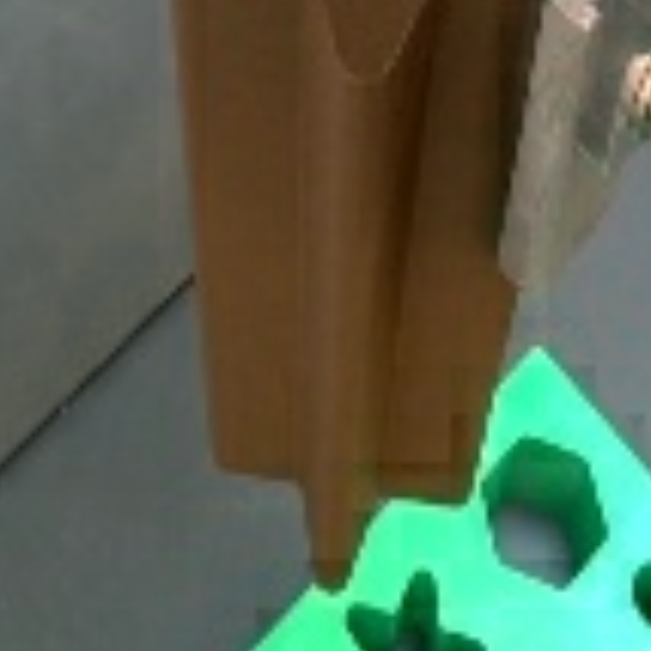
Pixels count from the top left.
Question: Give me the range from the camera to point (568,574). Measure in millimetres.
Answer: 439

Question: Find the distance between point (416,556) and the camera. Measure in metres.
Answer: 0.394

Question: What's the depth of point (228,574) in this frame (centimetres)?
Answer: 44.3

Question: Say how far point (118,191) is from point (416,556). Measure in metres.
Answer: 0.206

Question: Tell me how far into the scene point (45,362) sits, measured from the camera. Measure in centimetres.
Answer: 46.9

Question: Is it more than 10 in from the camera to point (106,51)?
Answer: Yes.

